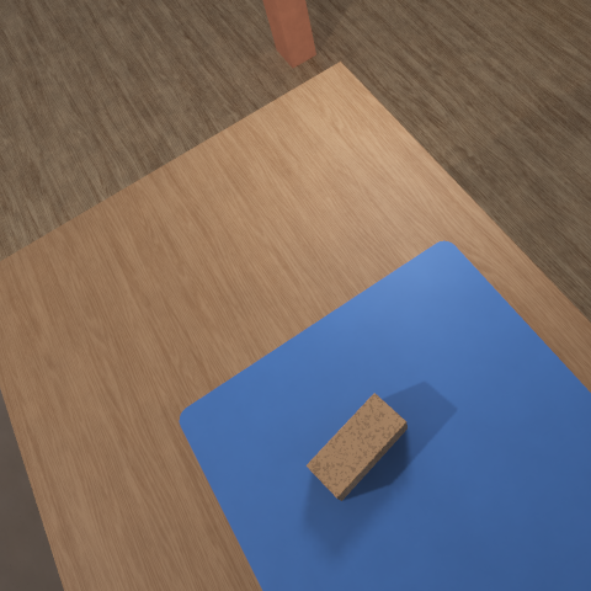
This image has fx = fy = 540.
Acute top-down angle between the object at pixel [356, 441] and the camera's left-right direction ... 44 deg
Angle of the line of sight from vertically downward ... 27 deg
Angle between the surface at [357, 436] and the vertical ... 90 deg
